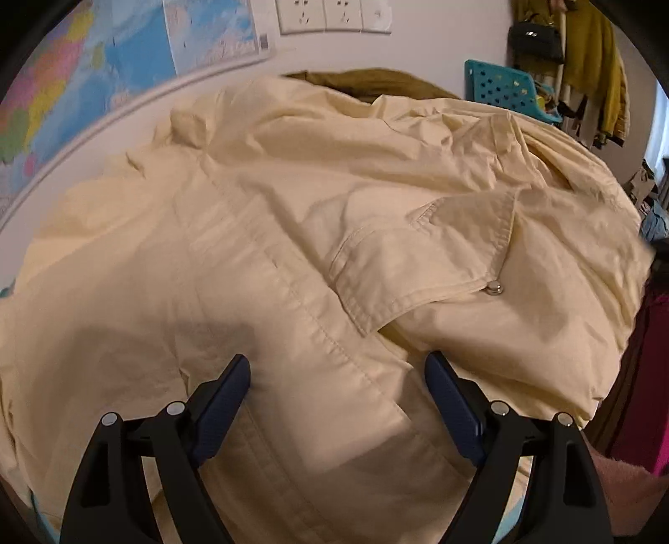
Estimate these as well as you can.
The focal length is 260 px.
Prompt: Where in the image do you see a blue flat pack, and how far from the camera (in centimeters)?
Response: There isn't a blue flat pack in this view.

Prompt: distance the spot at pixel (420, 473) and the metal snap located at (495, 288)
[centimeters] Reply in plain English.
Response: Between the spot at pixel (420, 473) and the metal snap located at (495, 288), the distance is 10.2 centimetres.

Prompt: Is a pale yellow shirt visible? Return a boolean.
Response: True

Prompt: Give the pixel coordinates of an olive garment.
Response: (368, 82)

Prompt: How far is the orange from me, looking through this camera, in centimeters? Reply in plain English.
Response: I can't see the orange here.

